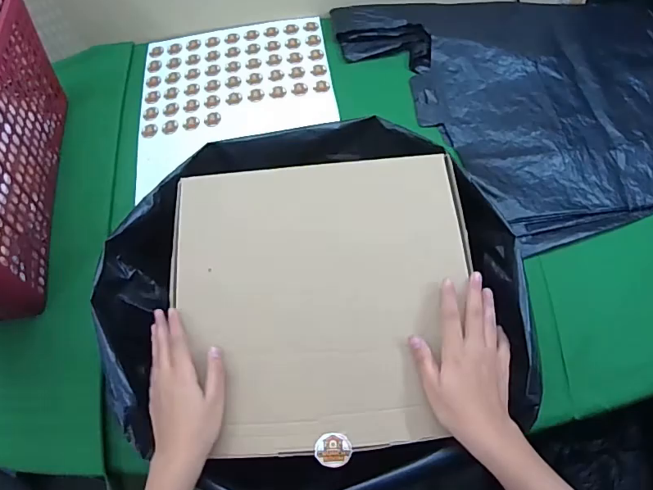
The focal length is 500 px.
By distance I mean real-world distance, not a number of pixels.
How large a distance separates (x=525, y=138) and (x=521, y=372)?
48.2cm

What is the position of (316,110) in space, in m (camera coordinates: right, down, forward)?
(-0.017, -0.231, 0.842)

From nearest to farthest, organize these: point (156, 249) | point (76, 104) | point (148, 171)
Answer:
point (156, 249), point (148, 171), point (76, 104)

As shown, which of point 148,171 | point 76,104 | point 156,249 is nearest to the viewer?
point 156,249

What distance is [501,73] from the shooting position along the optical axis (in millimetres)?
845

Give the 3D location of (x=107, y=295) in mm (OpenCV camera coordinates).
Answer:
(-262, 66, 564)

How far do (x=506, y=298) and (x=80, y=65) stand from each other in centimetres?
94.8

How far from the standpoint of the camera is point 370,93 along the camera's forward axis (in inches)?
33.75

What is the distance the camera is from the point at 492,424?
400 millimetres

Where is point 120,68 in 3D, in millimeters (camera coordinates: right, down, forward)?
(-423, -349, 918)

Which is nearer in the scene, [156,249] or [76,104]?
[156,249]

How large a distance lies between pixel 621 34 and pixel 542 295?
67.1cm

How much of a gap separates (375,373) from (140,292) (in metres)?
0.29

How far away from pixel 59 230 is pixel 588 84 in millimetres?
1000

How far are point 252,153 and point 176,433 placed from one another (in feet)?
1.16

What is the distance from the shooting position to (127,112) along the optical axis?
2.814 feet

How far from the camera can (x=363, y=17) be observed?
91.7cm

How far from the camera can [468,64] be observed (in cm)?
85.4

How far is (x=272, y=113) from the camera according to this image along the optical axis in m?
0.84

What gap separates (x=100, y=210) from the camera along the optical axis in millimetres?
776

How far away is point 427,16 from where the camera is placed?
0.91m

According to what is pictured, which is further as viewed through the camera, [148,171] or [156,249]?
[148,171]
